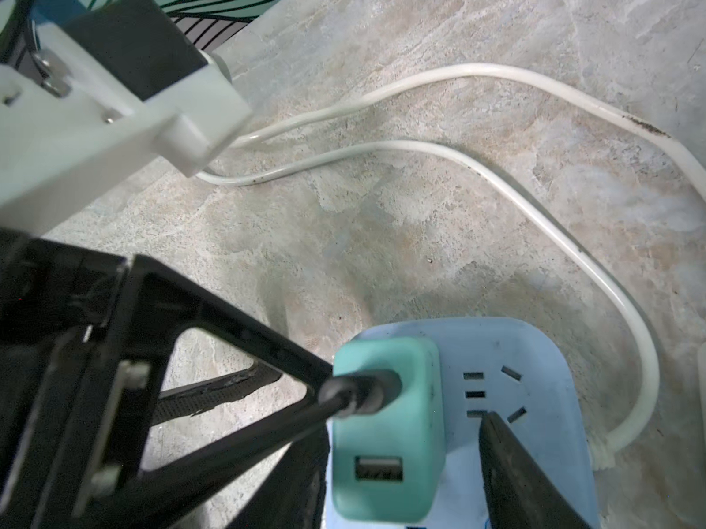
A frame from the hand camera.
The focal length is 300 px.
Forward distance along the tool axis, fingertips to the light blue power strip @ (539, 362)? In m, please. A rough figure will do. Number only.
0.02
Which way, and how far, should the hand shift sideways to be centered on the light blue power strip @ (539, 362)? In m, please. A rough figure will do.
0.05 right
